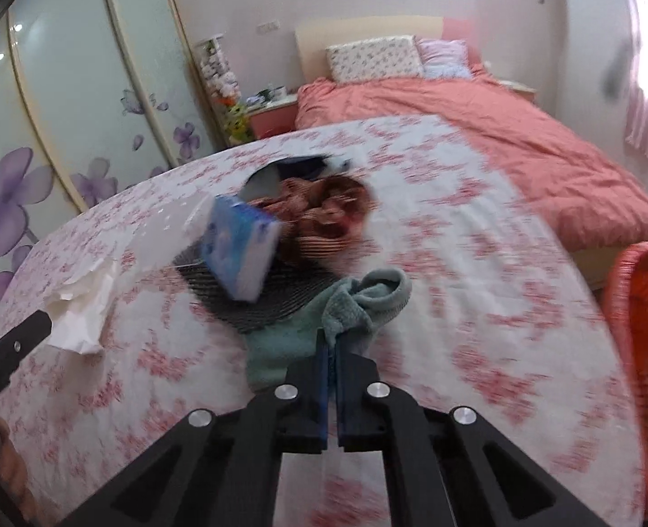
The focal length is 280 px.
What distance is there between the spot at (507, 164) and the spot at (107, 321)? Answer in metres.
Somewhere around 0.996 metres.
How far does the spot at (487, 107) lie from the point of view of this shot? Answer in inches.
Its depth is about 44.3 inches.
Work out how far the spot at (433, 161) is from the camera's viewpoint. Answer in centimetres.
Estimated at 27.1 centimetres.
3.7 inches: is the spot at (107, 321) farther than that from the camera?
Yes
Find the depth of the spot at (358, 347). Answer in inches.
It's 4.5 inches away.
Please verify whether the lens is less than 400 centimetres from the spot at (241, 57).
Yes
